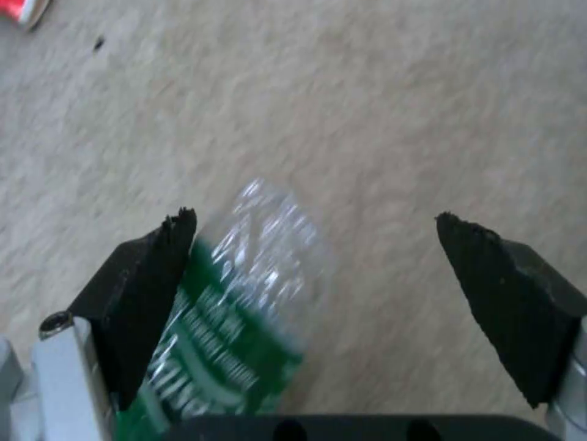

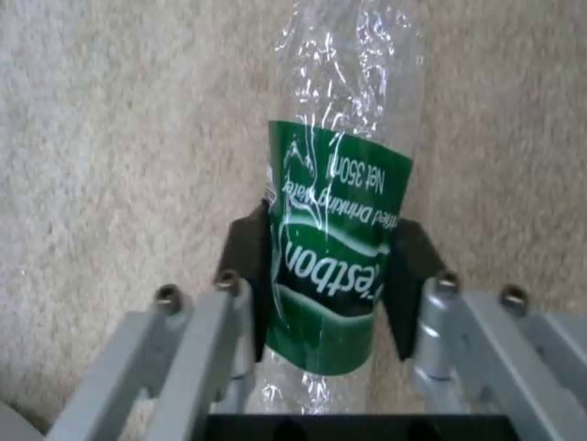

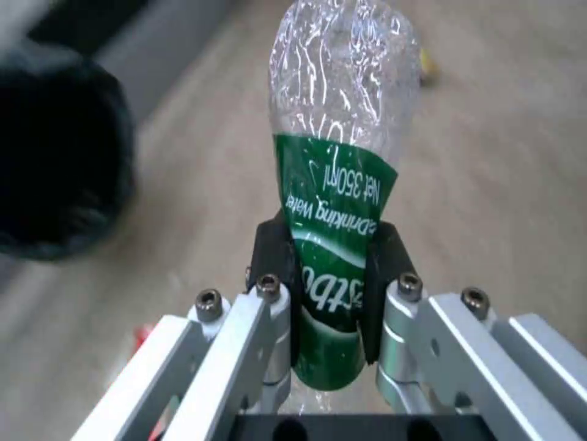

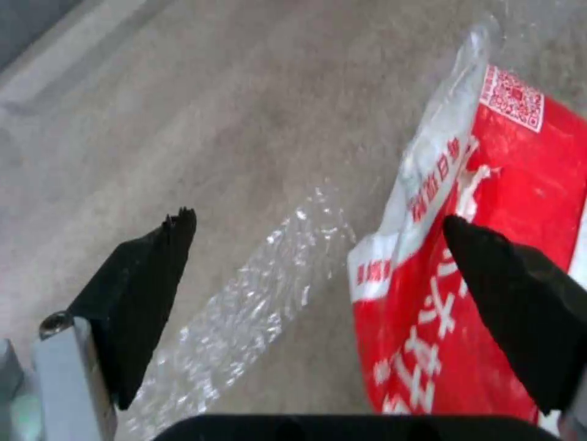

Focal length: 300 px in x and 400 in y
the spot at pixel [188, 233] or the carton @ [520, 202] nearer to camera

The spot at pixel [188, 233] is the nearer one.

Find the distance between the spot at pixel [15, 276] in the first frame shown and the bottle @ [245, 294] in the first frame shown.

approx 0.190 m

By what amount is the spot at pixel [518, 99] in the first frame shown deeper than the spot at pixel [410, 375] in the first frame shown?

Around 0.038 m, I think.

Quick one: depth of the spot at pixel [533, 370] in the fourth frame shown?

0.078 m from the camera.

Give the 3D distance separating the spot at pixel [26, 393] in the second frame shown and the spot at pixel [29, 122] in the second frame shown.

My estimate is 0.169 m.

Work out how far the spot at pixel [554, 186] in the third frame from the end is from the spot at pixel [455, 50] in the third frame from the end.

roughly 0.062 m

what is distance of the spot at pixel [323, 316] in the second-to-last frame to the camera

About 0.102 m from the camera.

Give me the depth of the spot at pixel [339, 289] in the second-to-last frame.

Maybe 0.101 m.

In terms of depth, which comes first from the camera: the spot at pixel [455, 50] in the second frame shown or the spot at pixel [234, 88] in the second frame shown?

The spot at pixel [455, 50] in the second frame shown is closest.

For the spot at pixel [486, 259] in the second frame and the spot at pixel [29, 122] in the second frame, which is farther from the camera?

The spot at pixel [29, 122] in the second frame is deeper.

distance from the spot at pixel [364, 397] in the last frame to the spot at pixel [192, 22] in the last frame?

approx 0.347 m

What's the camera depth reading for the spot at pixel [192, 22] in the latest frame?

Maybe 0.346 m.

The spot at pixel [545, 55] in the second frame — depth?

Roughly 0.129 m from the viewpoint.

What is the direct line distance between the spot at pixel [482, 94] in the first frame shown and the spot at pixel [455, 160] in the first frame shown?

The distance is about 0.043 m.

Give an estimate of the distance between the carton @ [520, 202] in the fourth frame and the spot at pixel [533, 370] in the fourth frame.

Just about 0.082 m.

